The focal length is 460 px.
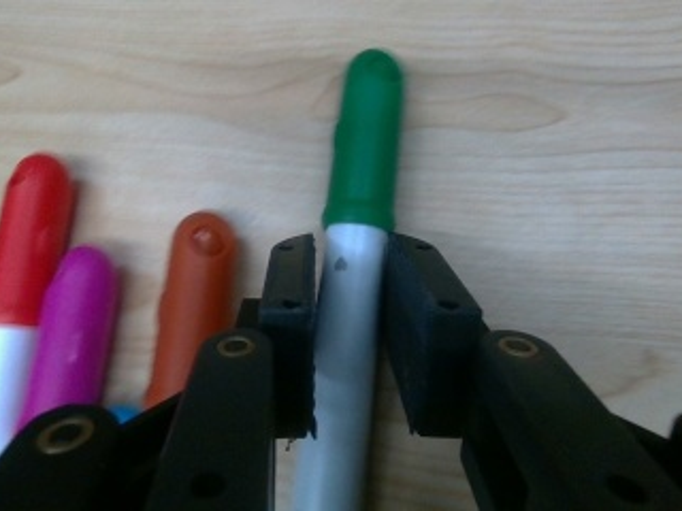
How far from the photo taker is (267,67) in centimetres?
13.2

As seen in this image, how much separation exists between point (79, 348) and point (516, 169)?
115 millimetres

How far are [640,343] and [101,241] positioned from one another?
136 millimetres

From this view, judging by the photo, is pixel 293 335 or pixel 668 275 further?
pixel 668 275

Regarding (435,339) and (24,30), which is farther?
(24,30)

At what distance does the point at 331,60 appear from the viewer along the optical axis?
0.13m

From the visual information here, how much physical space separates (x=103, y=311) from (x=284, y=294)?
60 mm

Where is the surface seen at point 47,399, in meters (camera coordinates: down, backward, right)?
(0.033, -0.101, -0.067)

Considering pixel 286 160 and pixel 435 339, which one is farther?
pixel 286 160

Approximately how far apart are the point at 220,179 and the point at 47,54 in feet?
0.25

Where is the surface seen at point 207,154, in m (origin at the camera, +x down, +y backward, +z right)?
(-0.028, -0.128, -0.038)

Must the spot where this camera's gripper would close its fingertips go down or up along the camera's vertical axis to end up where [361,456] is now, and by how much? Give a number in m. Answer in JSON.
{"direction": "down", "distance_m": 0.031}

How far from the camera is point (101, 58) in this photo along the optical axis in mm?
139

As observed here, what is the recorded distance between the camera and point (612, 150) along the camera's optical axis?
4.63 inches

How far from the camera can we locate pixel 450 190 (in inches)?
4.68

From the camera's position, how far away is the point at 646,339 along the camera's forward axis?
10.7 cm

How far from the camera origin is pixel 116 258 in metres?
0.12

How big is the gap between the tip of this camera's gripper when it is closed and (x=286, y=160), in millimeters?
37

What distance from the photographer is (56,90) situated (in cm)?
13.8

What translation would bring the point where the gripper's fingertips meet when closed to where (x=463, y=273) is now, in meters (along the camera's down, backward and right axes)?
(-0.002, -0.001, 0.029)

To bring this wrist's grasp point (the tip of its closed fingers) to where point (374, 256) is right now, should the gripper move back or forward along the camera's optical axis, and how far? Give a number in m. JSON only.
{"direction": "back", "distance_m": 0.020}

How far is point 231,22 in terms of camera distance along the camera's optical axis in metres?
0.14

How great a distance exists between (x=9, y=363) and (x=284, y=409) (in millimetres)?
75

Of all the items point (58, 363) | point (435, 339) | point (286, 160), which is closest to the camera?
point (435, 339)

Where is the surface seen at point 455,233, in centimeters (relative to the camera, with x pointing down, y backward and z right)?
(-0.5, -11.6, 2.8)

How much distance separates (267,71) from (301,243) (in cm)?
6.5

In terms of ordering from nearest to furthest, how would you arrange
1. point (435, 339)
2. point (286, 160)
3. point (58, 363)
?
point (435, 339) → point (58, 363) → point (286, 160)
